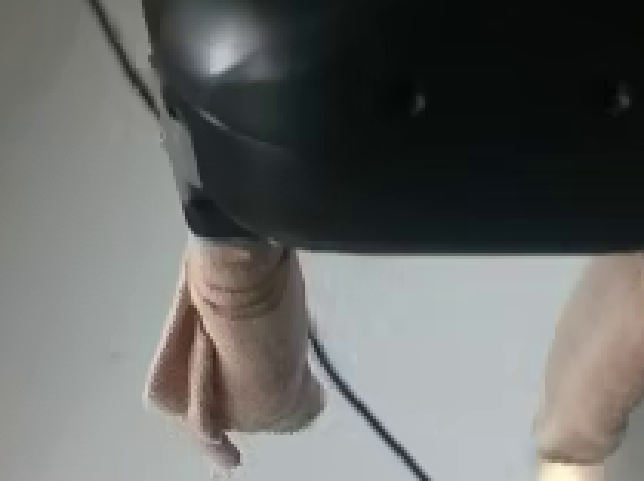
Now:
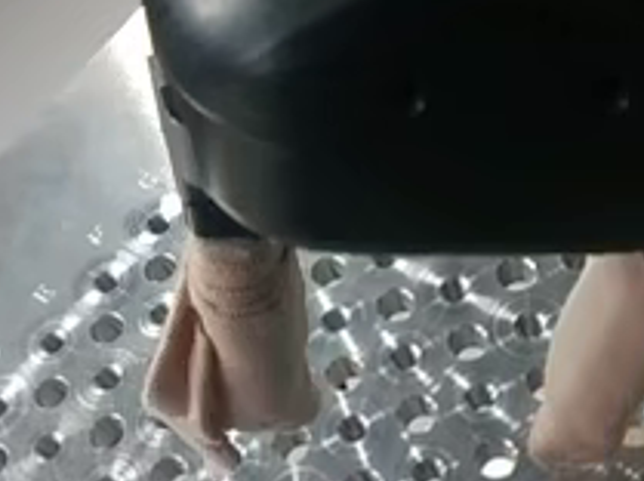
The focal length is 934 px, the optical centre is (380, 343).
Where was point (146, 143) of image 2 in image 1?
out of view
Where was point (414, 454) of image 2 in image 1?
out of view
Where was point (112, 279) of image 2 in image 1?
out of view
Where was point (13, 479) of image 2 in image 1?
out of view
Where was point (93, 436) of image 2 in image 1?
out of view
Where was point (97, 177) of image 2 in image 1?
out of view
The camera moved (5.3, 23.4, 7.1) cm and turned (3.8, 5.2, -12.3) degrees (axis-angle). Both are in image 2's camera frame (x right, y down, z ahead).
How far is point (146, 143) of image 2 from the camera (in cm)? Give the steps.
In image 1: out of view, so can't triangulate
Depth by eye ~ 25.8 cm
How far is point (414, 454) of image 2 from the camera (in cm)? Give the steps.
In image 1: out of view, so can't triangulate
Depth by eye ~ 19.6 cm
